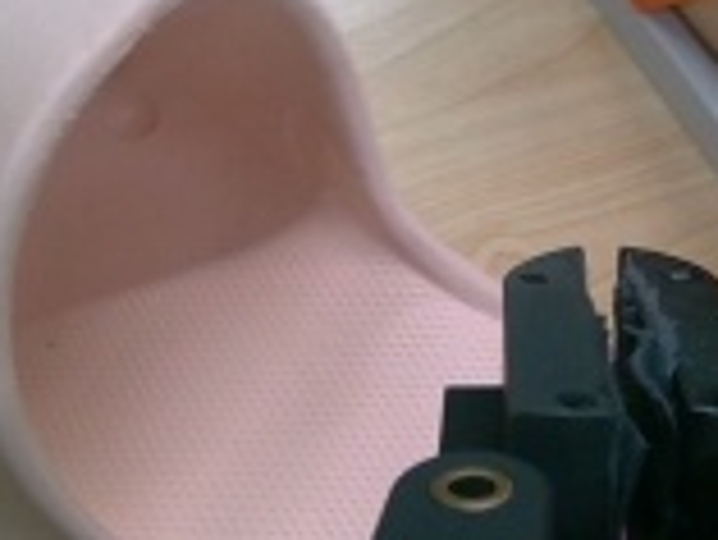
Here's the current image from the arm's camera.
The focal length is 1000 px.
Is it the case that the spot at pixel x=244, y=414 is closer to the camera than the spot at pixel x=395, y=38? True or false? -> true
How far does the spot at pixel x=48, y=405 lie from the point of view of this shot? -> Roughly 17.2 cm from the viewpoint.
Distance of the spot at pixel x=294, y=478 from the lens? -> It's roughly 16.5 cm from the lens.
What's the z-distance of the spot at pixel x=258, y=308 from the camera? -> Its depth is about 18.2 cm.
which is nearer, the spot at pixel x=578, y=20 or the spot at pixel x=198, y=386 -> The spot at pixel x=198, y=386 is closer to the camera.
